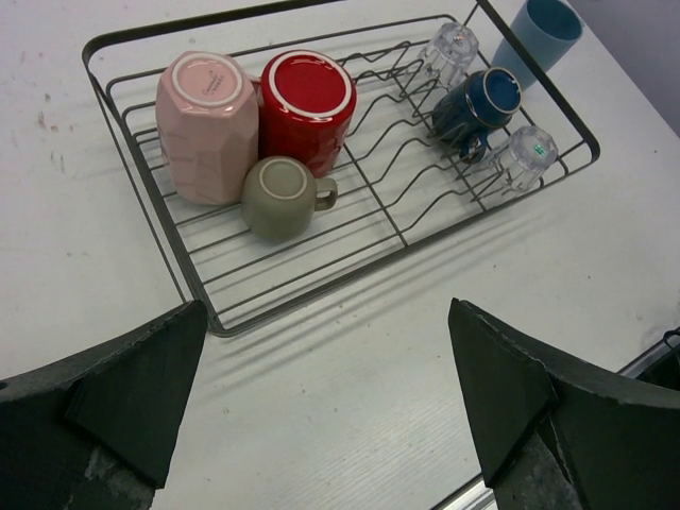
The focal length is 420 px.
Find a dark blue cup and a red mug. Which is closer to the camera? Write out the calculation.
Dark blue cup: at (482, 103), depth ≈ 41.0 cm
Red mug: at (308, 106), depth ≈ 33.8 cm
Compare the depths: 33.8 < 41.0
Answer: red mug
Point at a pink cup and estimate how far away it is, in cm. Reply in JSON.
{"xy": [206, 101], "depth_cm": 28.5}
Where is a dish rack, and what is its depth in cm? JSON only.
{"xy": [409, 193], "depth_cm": 46.3}
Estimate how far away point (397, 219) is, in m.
0.45
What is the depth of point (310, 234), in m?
0.42
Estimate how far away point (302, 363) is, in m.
0.37
